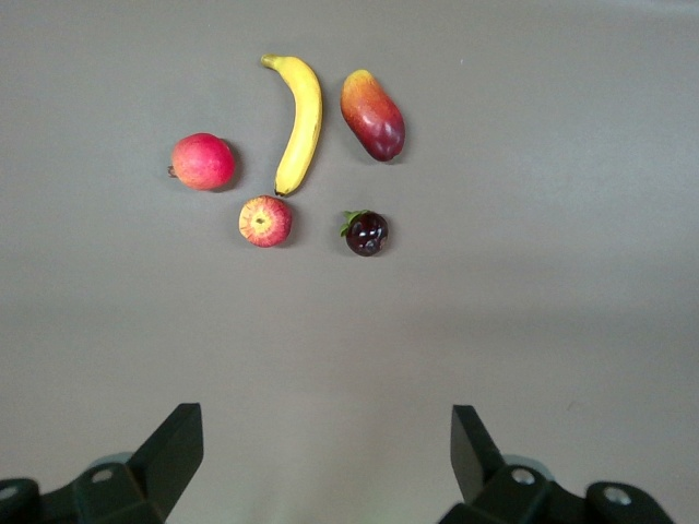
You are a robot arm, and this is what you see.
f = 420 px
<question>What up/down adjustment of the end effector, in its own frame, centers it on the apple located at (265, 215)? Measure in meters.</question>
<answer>Move the gripper 0.094 meters up.</answer>
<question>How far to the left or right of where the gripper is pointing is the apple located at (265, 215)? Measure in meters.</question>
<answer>Around 0.104 meters left.</answer>
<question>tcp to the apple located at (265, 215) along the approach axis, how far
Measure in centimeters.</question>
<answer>The apple located at (265, 215) is 39.9 centimeters ahead.</answer>
